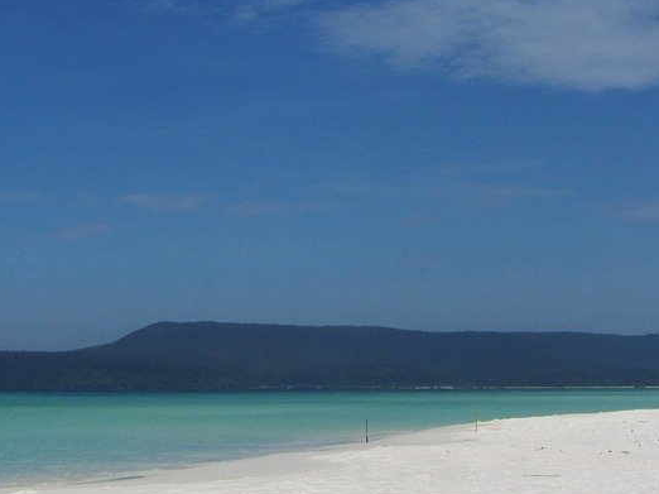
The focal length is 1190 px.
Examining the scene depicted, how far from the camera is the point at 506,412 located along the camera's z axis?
2491 inches

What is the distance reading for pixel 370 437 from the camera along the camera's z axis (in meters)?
33.2

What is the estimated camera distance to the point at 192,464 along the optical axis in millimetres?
23508

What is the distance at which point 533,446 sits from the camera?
23.1 m

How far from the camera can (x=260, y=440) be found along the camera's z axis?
3402cm

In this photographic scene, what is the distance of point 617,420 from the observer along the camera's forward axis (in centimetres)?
3526

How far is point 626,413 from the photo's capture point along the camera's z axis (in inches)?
1619

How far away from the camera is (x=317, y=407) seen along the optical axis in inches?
3134
